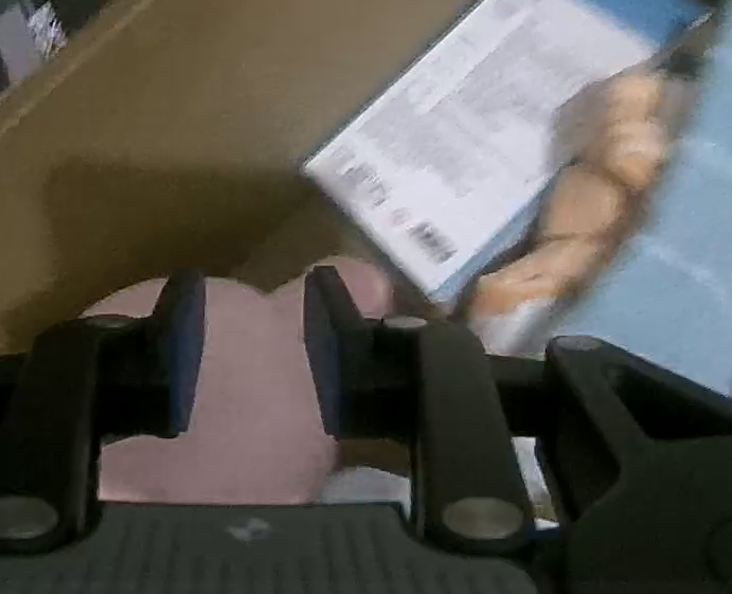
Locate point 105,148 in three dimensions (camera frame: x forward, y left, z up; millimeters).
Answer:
(208, 72, 40)

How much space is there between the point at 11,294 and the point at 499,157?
16.0 centimetres

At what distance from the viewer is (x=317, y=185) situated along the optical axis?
273 mm

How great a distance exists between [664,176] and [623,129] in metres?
0.020

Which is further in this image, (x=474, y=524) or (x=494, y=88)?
(x=494, y=88)

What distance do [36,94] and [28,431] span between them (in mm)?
143

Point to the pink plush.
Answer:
(237, 451)

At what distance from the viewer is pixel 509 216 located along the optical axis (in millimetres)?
246

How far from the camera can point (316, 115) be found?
252 millimetres

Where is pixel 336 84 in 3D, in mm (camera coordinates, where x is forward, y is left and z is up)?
(248, 9, 68)

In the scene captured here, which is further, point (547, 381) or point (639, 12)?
point (639, 12)

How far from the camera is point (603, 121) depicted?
8.73 inches

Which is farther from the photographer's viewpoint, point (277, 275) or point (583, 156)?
point (277, 275)

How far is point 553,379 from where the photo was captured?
8.9cm

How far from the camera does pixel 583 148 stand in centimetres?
23.5

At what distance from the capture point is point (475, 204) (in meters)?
0.251

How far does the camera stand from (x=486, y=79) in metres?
0.261

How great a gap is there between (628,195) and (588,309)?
38 mm
